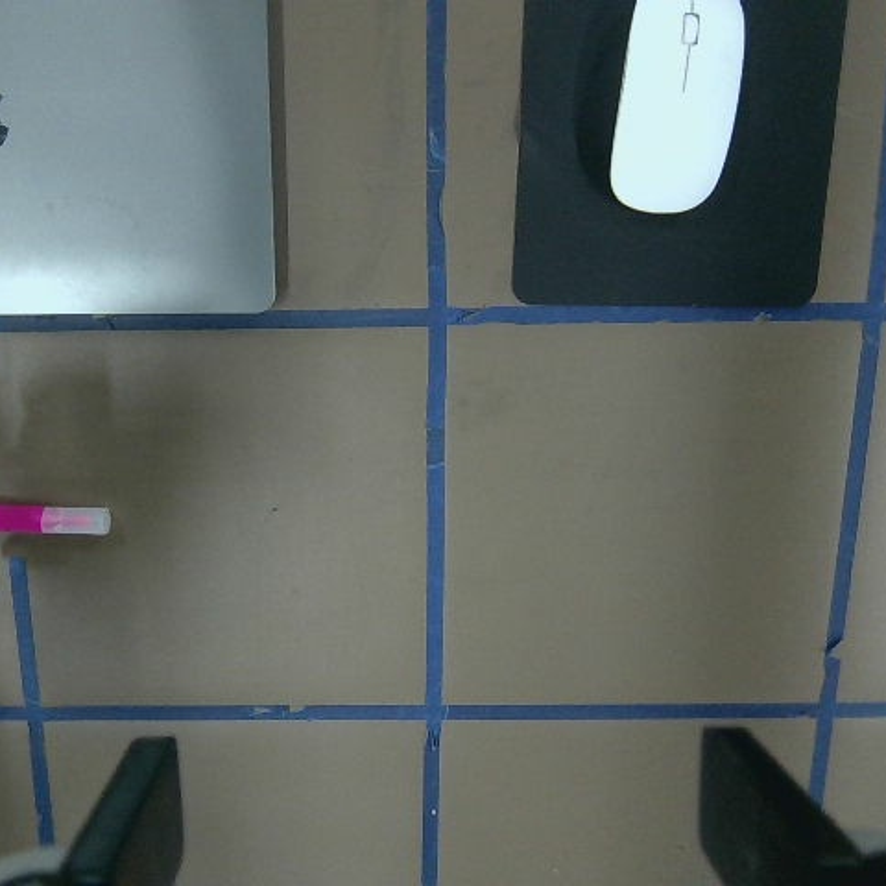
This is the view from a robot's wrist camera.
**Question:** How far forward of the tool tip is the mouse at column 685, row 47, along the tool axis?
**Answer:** 28.9 centimeters.

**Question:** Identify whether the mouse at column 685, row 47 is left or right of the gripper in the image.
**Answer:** Right.

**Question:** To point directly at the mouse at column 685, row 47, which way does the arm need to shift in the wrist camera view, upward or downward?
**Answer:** Up.

